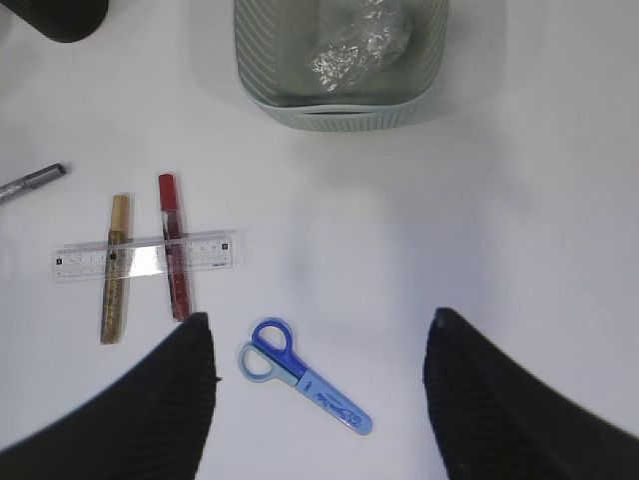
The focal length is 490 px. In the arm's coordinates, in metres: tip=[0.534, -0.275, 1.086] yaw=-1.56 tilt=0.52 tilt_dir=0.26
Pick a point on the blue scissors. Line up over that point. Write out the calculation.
Blue scissors: pixel (290, 369)
Where the gripper would land: (359, 275)
Gap right in the picture ~ -0.059 m
Gap up in the picture ~ -0.076 m
Picture right, in the arm's axes = (cos(yaw), sin(yaw)) = (cos(-1.56), sin(-1.56)) = (0.011, -1.000)
Picture up, in the arm's axes = (-sin(yaw), cos(yaw)) = (1.000, 0.011)
Move = gap right * picture right + gap up * picture up = -0.059 * (0.011, -1.000) + (-0.076) * (1.000, 0.011) = (-0.077, 0.058) m
Target = tip + move = (0.534, -0.275) + (-0.077, 0.058) = (0.457, -0.217) m
Distance to move = sqrt((-0.077)**2 + 0.058**2) = 0.096 m
Lined up before moving (within 0.02 m)? 0.096 >= 0.02, so no
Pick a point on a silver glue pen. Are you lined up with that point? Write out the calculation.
Silver glue pen: pixel (45, 175)
Where the gripper would land: (359, 275)
Gap right in the picture ~ -0.289 m
Gap up in the picture ~ 0.093 m
Picture right, in the arm's axes = (cos(yaw), sin(yaw)) = (cos(-1.56), sin(-1.56)) = (0.011, -1.000)
Picture up, in the arm's axes = (-sin(yaw), cos(yaw)) = (1.000, 0.011)
Move = gap right * picture right + gap up * picture up = -0.289 * (0.011, -1.000) + 0.093 * (1.000, 0.011) = (0.090, 0.290) m
Target = tip + move = (0.534, -0.275) + (0.090, 0.290) = (0.624, 0.015) m
Distance to move = sqrt(0.090**2 + 0.290**2) = 0.304 m
Lined up (within 0.02 m)? 0.304 >= 0.02, so no
